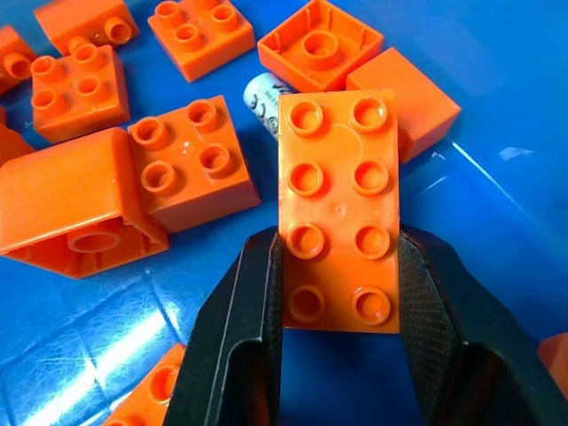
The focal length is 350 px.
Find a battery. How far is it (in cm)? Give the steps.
Position in the image: (263, 100)
Edges: (256, 115), (289, 87)
Apparent size = √((289 - 256)² + (115 - 87)²) = 43 px
Physical size ≈ 1.5 cm
Distance from the camera = focal length · physical size / apparent size = 350 · 1.5 / 43 = 12.2 cm
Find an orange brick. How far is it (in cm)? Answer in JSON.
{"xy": [339, 222], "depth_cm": 8.8}
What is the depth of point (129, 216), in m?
0.09
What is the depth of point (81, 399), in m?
0.10
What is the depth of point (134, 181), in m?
0.10
